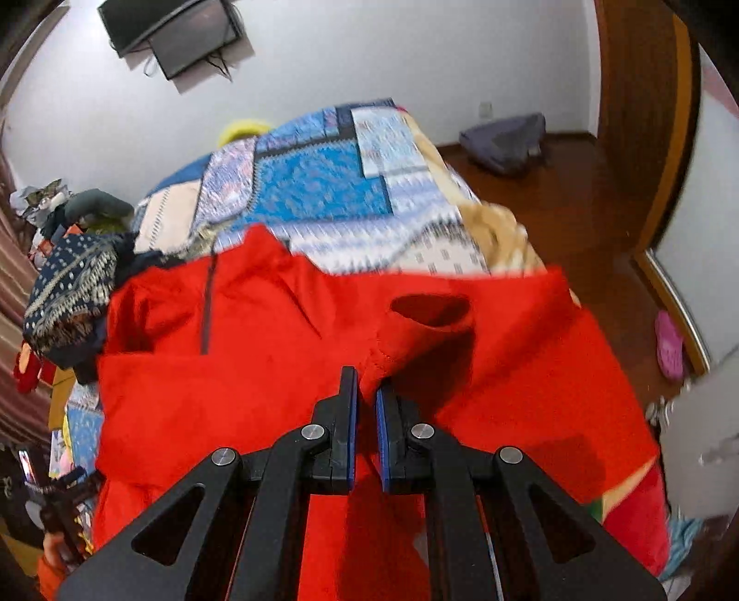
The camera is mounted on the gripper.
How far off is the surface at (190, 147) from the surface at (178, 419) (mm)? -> 1464 millimetres.
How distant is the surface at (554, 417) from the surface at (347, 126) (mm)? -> 637 millimetres.
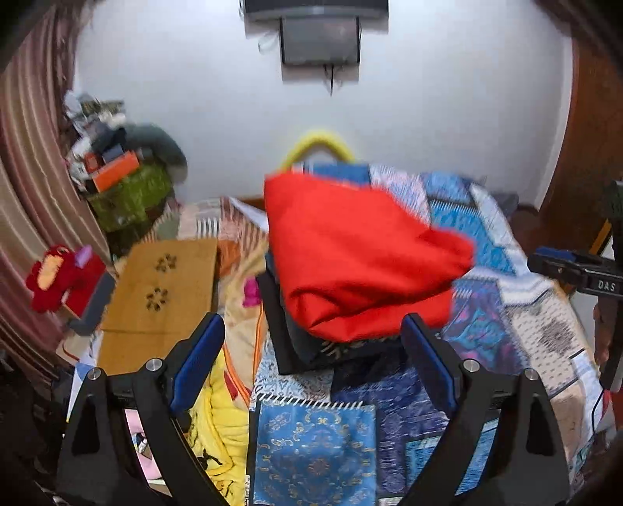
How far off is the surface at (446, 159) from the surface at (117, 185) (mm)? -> 2005 millimetres.
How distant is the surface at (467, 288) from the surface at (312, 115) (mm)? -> 1192 millimetres.
